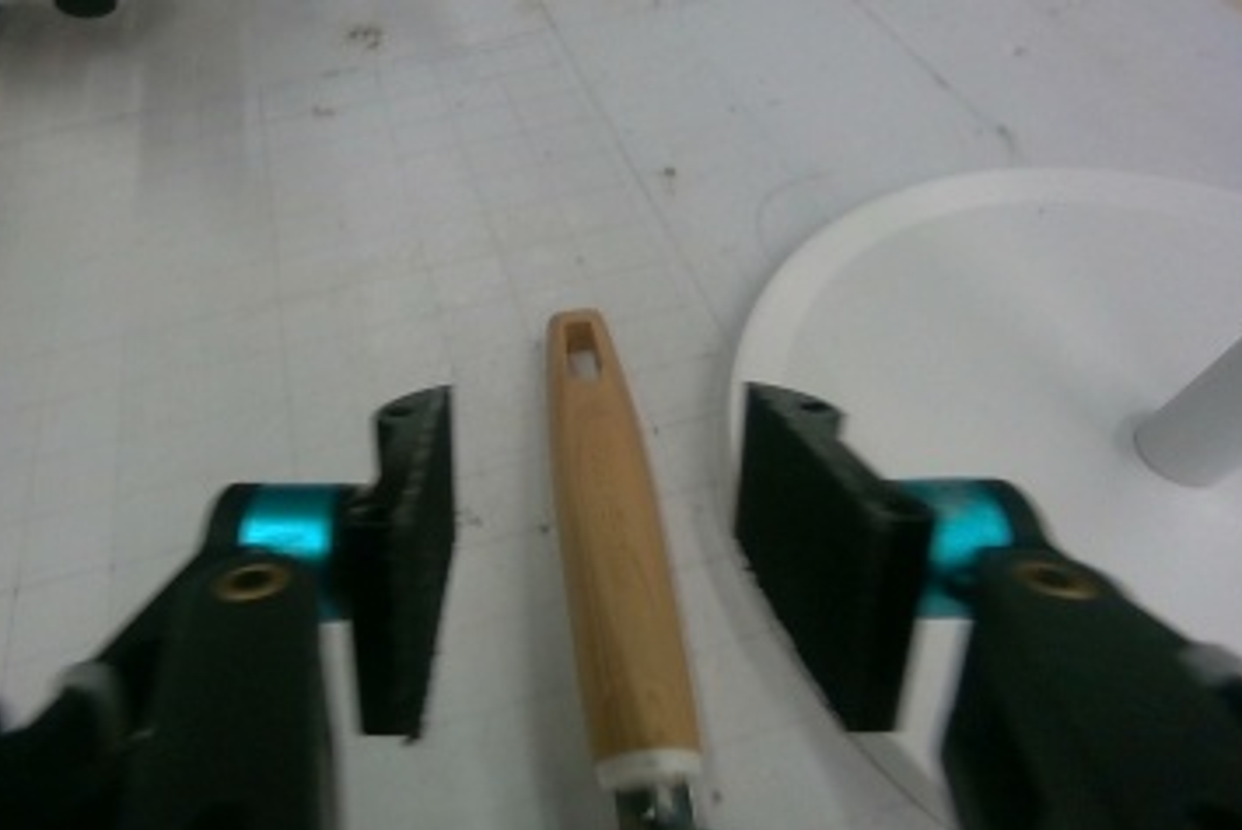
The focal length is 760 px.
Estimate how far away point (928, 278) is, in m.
0.210
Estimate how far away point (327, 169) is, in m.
0.276
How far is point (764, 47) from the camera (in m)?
0.304
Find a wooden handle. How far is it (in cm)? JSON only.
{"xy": [621, 593], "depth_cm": 15.4}
